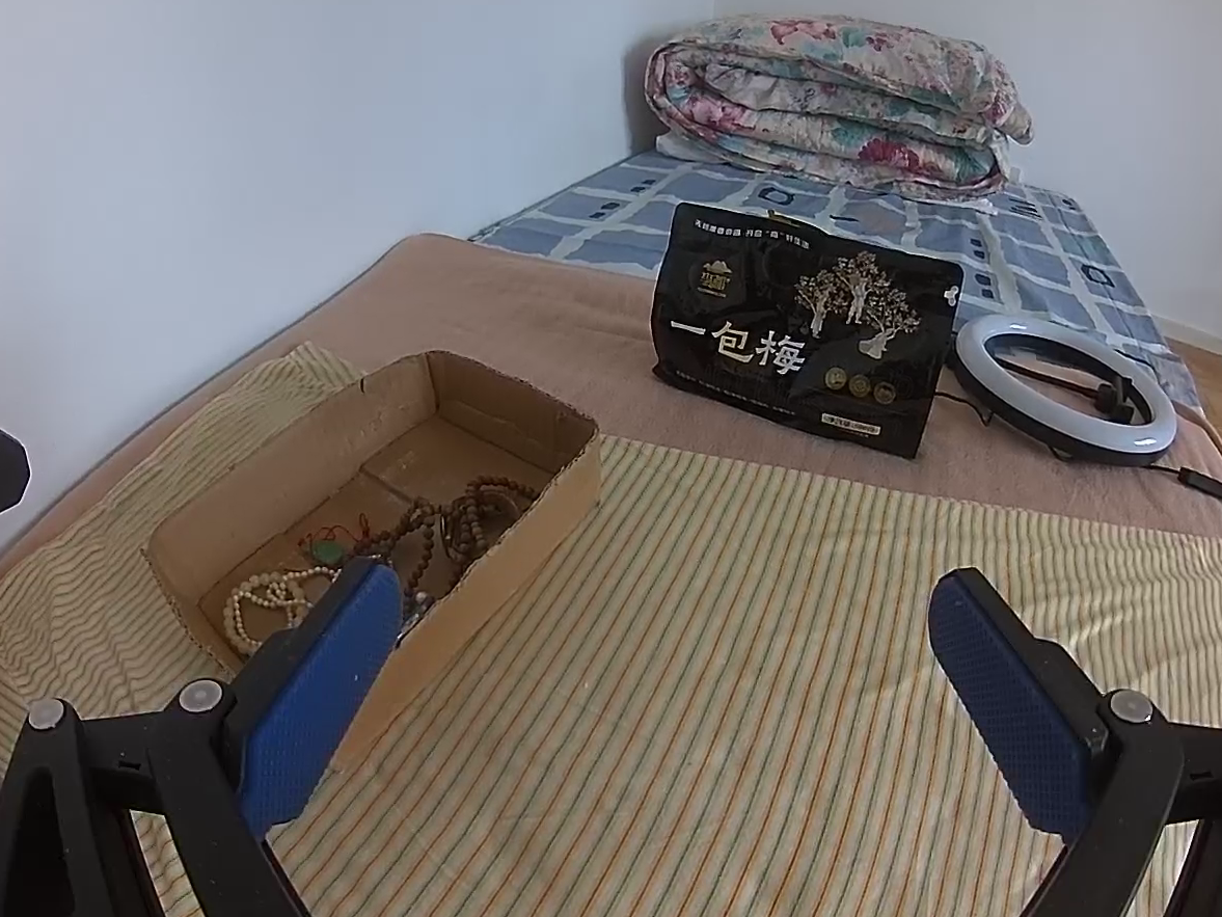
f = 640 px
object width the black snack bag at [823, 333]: 15 centimetres.
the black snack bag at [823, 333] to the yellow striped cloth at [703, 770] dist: 32 centimetres.
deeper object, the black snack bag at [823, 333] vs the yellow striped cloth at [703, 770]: The black snack bag.
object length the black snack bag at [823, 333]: 23 centimetres.
